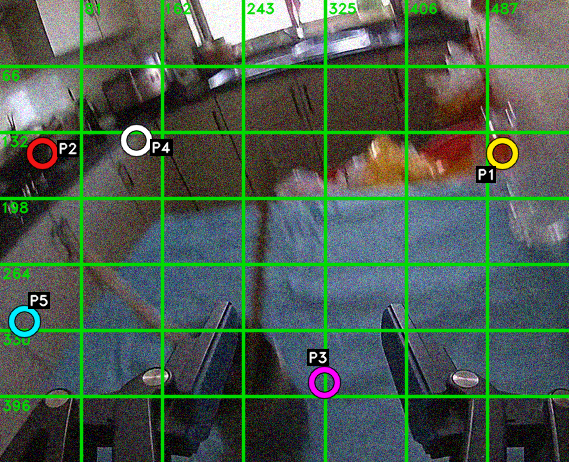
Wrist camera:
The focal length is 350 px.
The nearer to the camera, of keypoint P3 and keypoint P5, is keypoint P3.
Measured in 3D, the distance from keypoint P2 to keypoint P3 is 55.2 in.
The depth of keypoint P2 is 45.2 in.
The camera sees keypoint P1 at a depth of 27.0 in.
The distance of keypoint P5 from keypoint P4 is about 36.2 in.
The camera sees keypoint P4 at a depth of 56.7 in.
